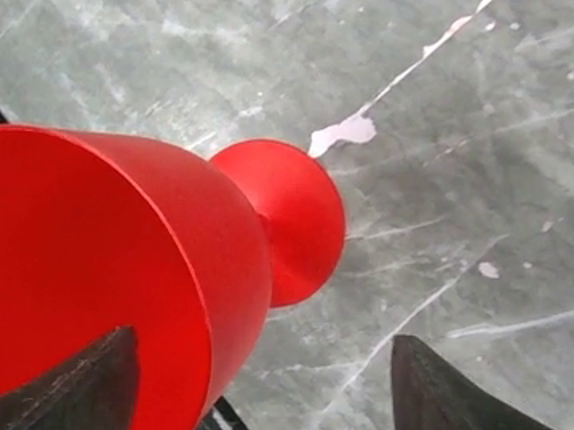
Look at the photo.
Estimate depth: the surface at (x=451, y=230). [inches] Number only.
11.3

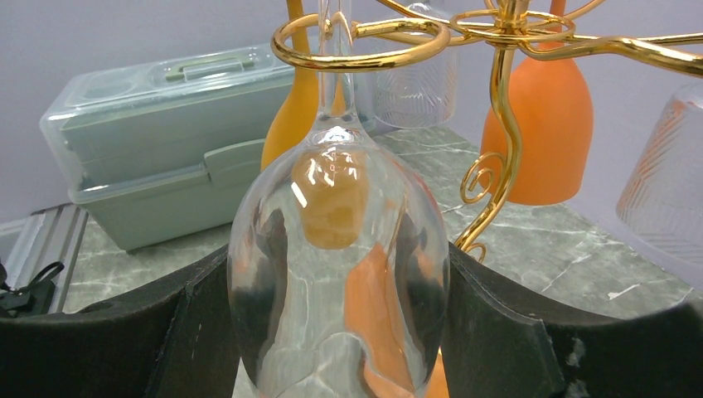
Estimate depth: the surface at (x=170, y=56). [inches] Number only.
22.7

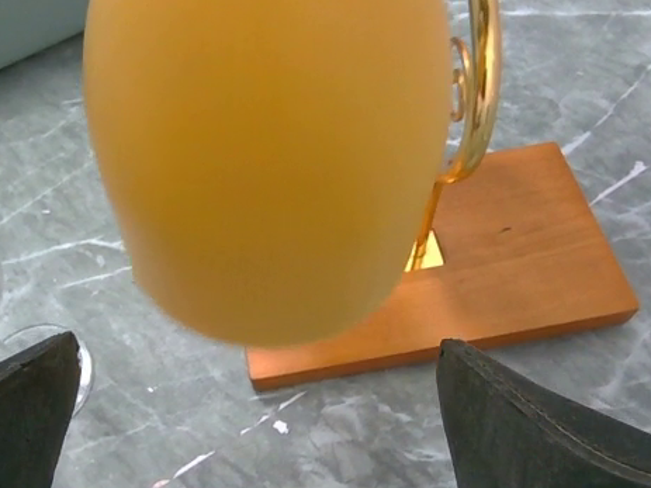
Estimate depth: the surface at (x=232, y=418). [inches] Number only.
12.8

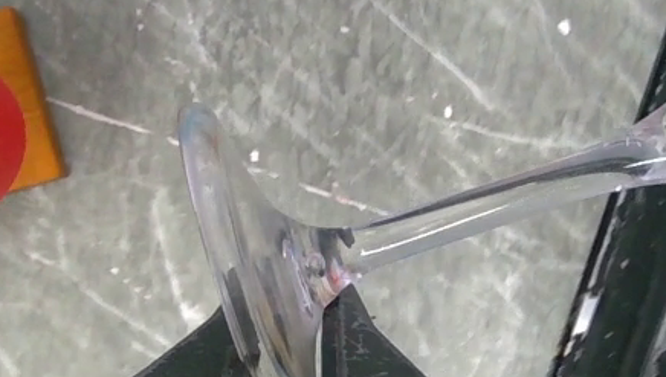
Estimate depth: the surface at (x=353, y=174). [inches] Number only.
18.7

